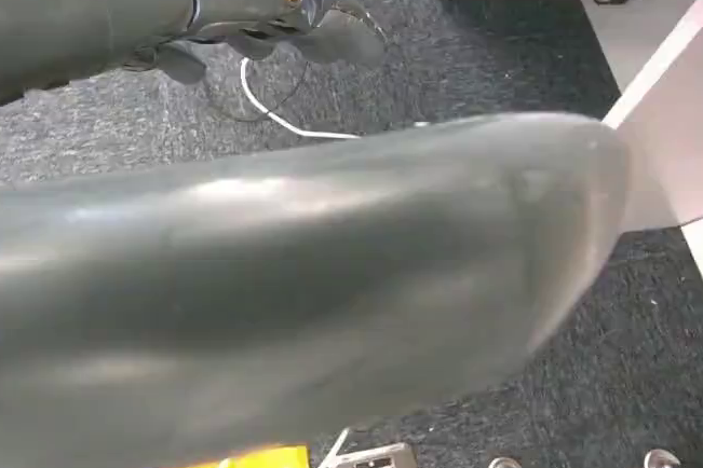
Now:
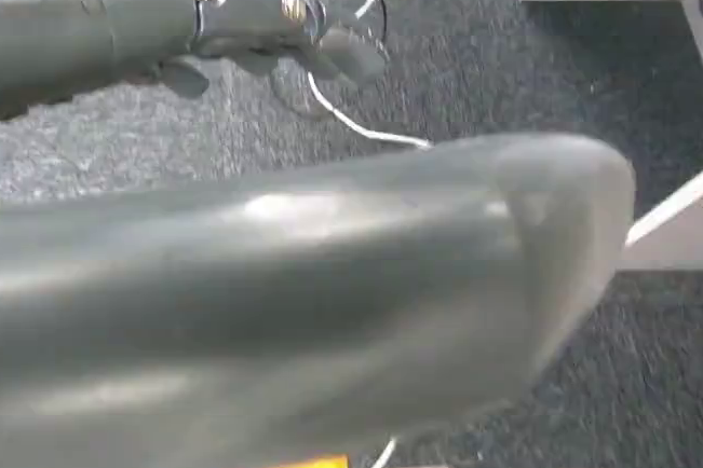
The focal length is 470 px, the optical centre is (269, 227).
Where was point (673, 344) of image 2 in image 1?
[595, 305]
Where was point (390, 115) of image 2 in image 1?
[323, 115]
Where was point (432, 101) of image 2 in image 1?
[361, 98]
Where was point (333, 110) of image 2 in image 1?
[268, 113]
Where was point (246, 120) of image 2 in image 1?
[185, 129]
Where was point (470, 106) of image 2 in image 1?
[397, 100]
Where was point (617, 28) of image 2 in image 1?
[524, 19]
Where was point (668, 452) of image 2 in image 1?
[598, 403]
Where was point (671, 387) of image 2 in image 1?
[596, 344]
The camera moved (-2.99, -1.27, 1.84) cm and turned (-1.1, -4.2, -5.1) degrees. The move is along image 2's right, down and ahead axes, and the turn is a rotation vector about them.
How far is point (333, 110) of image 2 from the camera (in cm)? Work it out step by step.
In image 1: (268, 113)
Lens distortion: small
Corrected for the turn = (268, 113) rotated by (1.1, 4.2, 5.1) degrees = (313, 105)
Disparity in x = 313 - 333 = -20 px
Pixels from centre = 313 - 269 = 44 px
Depth = (focal length × move right - pixels from centre × move ahead) / disparity = (470 × (-2.99) - 44 × 1.84) / (-20) = (-1405.3 - 80.96) / (-20) = -1486.26 / (-20) = 74.3 cm
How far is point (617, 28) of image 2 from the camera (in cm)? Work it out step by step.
In image 1: (524, 19)
Lens distortion: small
Corrected for the turn = (524, 19) rotated by (1.1, 4.2, 5.1) degrees = (592, 25)
Disparity in x = 592 - 617 = -25 px
Pixels from centre = 592 - 269 = 323 px
Depth = (focal length × move right - pixels from centre × move ahead) / disparity = (470 × (-2.99) - 323 × 1.84) / (-25) = (-1405.3 - 594.32) / (-25) = -1999.62 / (-25) = 80.0 cm
